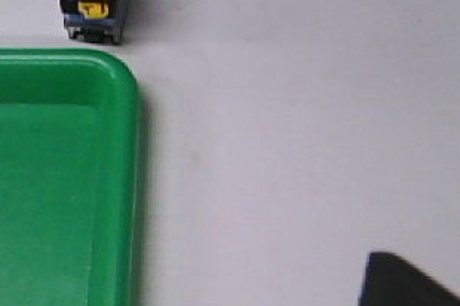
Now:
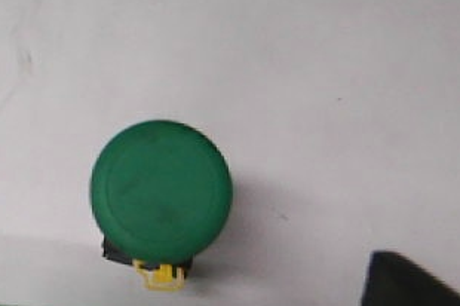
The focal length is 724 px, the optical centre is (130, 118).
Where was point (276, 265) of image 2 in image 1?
[176, 33]
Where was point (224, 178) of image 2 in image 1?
out of view
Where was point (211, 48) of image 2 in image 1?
out of view
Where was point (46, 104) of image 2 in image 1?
out of view
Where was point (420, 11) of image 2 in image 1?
out of view
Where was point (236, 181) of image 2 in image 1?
out of view
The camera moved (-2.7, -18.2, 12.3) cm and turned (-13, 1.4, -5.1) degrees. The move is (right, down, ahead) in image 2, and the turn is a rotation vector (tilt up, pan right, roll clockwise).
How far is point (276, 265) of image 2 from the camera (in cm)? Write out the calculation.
Same point in image 1: (176, 33)
Lens distortion: small
Corrected for the turn = (176, 33) rotated by (13, -1.4, 5.1) degrees = (176, -137)
Parallax in y = -137 − 265 = -402 px
Pixels from centre = -137 − 118 = -255 px
Depth = (focal length × move down − pixels from centre × move ahead) ÷ parallax = (724 × (-18.2) − (-255) × 12.3) ÷ (-402) = (-13176.8 − (-3136.5)) ÷ (-402) = -10040.3 ÷ (-402) = 25.0 cm
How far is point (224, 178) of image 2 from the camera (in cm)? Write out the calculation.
Same point in image 1: out of view, so can't triangulate
Estimated depth ≈ 18.6 cm
